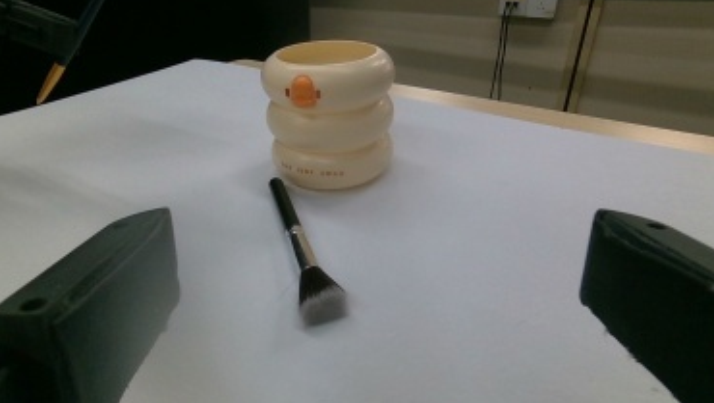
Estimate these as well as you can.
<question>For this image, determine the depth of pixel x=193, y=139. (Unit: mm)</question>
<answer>approximately 430 mm</answer>
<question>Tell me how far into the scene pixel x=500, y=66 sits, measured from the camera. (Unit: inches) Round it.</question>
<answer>approximately 58 in</answer>
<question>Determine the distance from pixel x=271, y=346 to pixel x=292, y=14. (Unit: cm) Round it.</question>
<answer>approximately 138 cm</answer>
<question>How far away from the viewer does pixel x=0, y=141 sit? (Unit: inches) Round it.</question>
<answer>approximately 17 in</answer>
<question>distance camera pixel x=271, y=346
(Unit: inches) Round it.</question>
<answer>approximately 8 in</answer>
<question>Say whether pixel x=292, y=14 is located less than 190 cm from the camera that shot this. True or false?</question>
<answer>true</answer>
